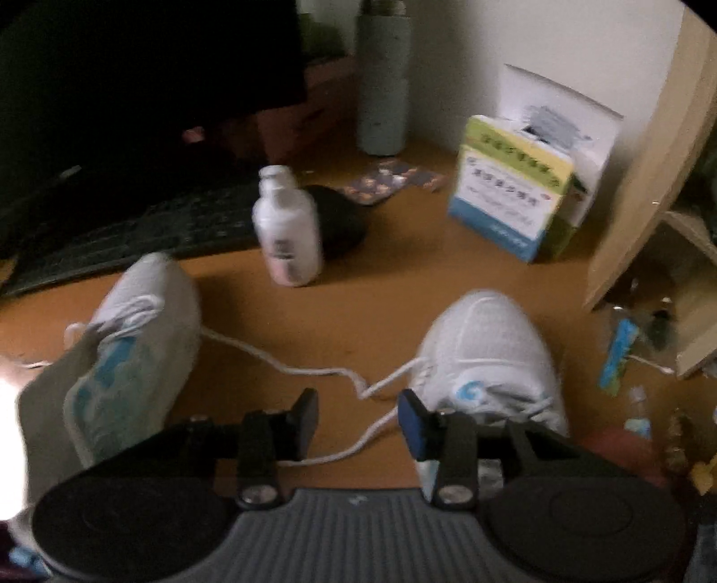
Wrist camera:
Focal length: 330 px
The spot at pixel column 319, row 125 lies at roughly 0.433 m from the camera.
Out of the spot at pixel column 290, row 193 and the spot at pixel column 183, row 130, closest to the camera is the spot at pixel column 290, row 193.
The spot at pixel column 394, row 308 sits 0.275 m from the camera.
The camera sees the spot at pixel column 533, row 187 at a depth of 0.242 m.
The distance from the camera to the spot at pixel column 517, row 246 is 0.299 m.
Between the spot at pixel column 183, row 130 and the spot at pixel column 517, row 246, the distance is 0.350 m.
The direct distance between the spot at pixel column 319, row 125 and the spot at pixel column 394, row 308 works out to 0.328 m.
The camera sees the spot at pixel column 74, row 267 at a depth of 0.293 m.
